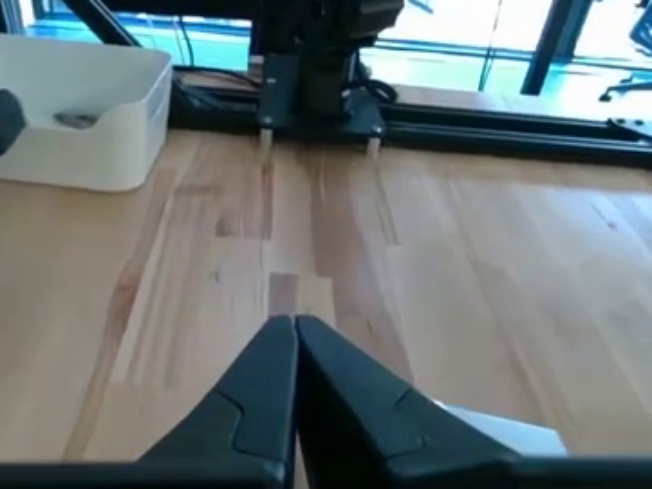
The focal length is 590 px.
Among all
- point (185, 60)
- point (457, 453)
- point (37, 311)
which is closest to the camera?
point (457, 453)

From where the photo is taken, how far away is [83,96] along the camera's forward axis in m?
0.538

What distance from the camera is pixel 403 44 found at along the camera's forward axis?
340.0cm

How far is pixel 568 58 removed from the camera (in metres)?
3.497

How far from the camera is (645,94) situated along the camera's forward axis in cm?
341.9

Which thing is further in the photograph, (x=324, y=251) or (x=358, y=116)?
(x=358, y=116)

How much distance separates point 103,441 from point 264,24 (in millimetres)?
745

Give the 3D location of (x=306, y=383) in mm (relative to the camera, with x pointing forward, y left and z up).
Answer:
(86, 3, -20)

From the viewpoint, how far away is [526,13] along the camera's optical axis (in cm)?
312.2

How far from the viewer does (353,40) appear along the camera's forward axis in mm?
544

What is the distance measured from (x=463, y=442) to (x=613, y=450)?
322mm

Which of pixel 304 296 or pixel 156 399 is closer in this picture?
pixel 156 399

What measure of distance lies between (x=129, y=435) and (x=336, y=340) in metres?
0.238

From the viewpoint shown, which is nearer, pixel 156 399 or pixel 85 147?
pixel 156 399

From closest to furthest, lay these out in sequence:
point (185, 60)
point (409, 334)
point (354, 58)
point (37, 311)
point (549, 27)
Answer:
point (37, 311) < point (409, 334) < point (354, 58) < point (185, 60) < point (549, 27)

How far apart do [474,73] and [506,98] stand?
2733mm

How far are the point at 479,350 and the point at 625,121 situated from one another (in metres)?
0.429

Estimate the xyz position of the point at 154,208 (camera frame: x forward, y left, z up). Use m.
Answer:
(0.463, 0.140, 0.029)

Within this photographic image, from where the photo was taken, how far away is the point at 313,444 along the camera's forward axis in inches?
3.46

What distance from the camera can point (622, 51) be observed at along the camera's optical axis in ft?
11.576

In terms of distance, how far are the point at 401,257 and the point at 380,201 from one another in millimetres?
81

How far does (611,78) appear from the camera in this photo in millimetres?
3571

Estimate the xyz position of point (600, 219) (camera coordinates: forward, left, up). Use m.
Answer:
(0.549, -0.236, 0.022)
